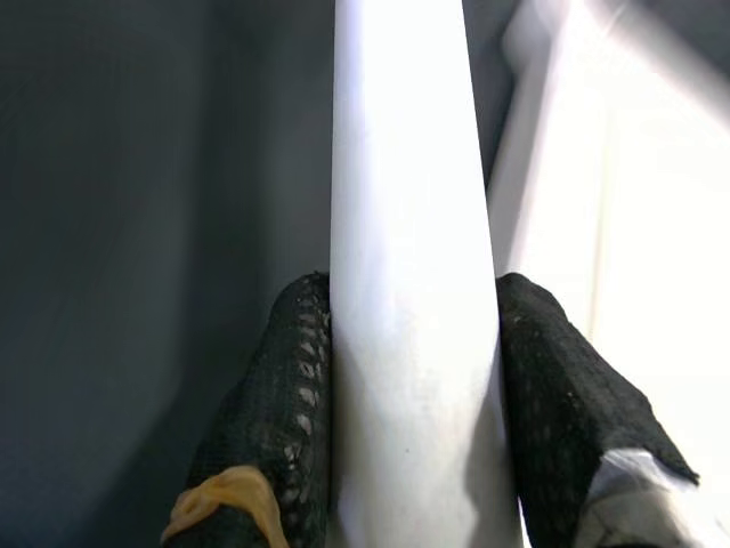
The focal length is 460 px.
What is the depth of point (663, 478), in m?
0.052
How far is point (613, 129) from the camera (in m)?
0.242
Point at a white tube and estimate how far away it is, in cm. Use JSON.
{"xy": [422, 468], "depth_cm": 6.6}
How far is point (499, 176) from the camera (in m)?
0.231
